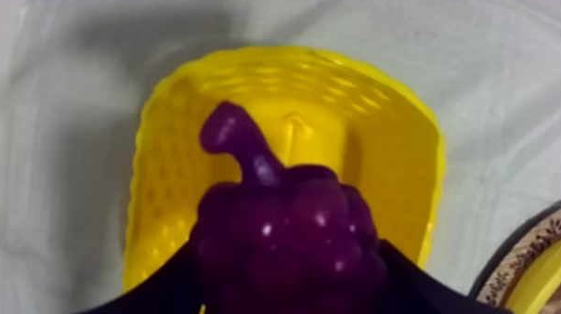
Query: Please tell me whether the basket at 178,154 or point 494,259 is farther from the camera. Tell me briefly.
Result: point 494,259
Query: Can you tell how far point 268,78 is from the camera? Tell me briefly.
Result: It's roughly 24.7 cm from the lens.
Query: Distance of point 427,14 relative to the basket at 178,154? Tell me briefly.
Result: Just about 26.4 cm.
Query: Where along the depth axis is point 14,275, counting from the camera? Tell me briefly.
Result: Roughly 34.8 cm from the viewpoint.
